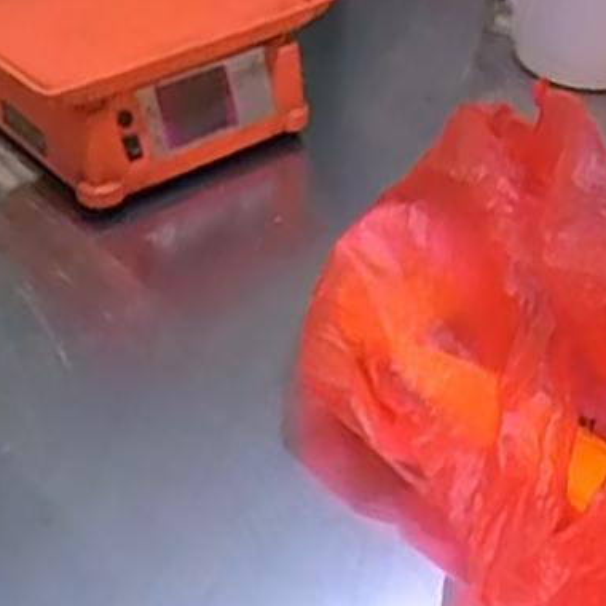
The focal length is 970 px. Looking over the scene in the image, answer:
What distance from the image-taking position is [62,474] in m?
0.626

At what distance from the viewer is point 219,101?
905 millimetres

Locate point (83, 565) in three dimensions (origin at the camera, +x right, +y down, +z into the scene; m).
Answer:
(-0.129, 0.155, 0.571)

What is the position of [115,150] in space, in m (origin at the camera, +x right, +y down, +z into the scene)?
(-0.159, -0.129, 0.839)

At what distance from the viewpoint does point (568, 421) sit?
1.726 feet

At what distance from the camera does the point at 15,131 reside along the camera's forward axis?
92.8 centimetres

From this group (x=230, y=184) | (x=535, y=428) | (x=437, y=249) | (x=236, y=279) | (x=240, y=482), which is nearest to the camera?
(x=535, y=428)

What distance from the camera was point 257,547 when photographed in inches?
22.54

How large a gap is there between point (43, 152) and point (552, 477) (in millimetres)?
583

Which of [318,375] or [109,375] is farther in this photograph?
[109,375]

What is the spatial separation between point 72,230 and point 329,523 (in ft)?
1.283

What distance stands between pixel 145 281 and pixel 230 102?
20.7 cm

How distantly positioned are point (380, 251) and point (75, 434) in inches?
9.80

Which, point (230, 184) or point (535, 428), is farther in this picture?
point (230, 184)

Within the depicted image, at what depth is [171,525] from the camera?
589 mm

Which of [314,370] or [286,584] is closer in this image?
[286,584]

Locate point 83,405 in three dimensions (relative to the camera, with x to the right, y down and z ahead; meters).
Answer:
(-0.153, 0.072, 0.683)

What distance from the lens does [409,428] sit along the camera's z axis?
623 millimetres

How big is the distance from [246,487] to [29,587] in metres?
0.139

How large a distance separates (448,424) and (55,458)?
25.6cm

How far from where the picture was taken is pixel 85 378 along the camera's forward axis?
0.706 m

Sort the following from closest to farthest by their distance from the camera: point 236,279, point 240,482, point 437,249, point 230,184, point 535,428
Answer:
point 535,428
point 240,482
point 437,249
point 236,279
point 230,184

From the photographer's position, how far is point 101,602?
0.552 m
